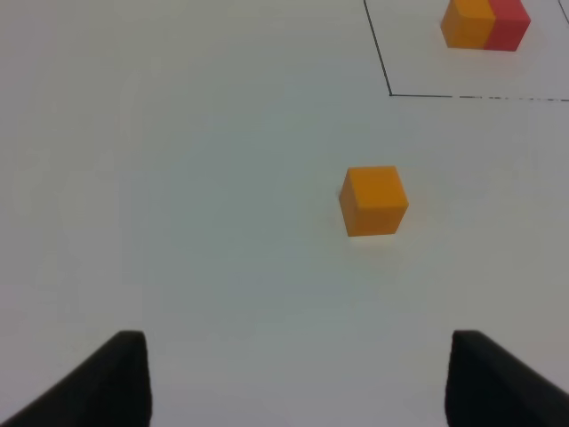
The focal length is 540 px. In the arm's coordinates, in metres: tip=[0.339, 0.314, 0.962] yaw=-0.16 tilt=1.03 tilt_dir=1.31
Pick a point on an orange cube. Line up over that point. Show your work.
Orange cube: pixel (374, 204)
Going straight down, the gripper lands: below the image
Offset right in the image ≈ 0.095 m
Offset up in the image ≈ 0.196 m
Image right, in the arm's axes = (cos(yaw), sin(yaw)) = (cos(-0.16), sin(-0.16)) = (0.987, -0.159)
Image up, in the arm's axes = (-sin(yaw), cos(yaw)) = (0.159, 0.987)
Move = offset right · image right + offset up · image up = 0.095 · (0.987, -0.159) + 0.196 · (0.159, 0.987) = (0.125, 0.178) m
Target = tip + move = (0.339, 0.314) + (0.125, 0.178) = (0.464, 0.492) m
Length of the move = √(0.125² + 0.178²) = 0.218 m
Lined up before the move (within 0.02 m)? 0.218 ≥ 0.02, so no
